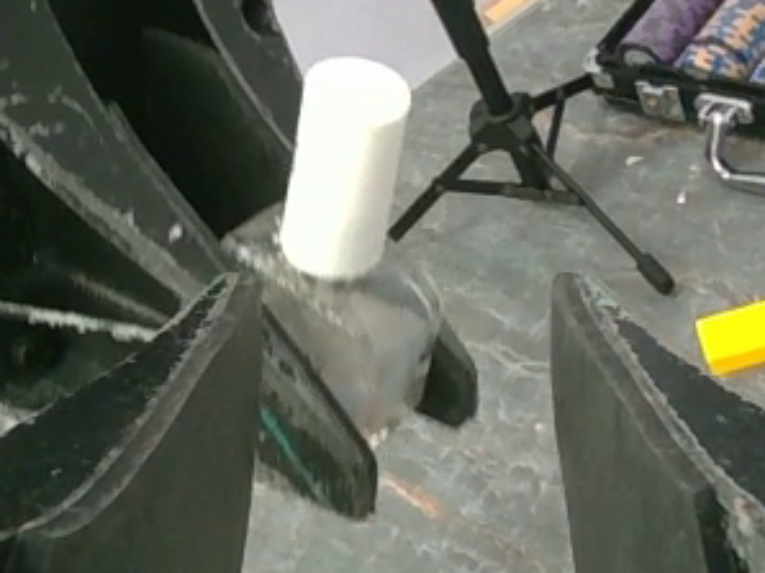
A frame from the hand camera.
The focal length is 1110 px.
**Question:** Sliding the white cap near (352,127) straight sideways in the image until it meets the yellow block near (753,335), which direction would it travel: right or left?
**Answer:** Right

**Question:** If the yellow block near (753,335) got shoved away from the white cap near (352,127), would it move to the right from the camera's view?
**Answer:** Yes

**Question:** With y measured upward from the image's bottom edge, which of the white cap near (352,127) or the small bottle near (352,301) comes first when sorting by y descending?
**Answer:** The white cap

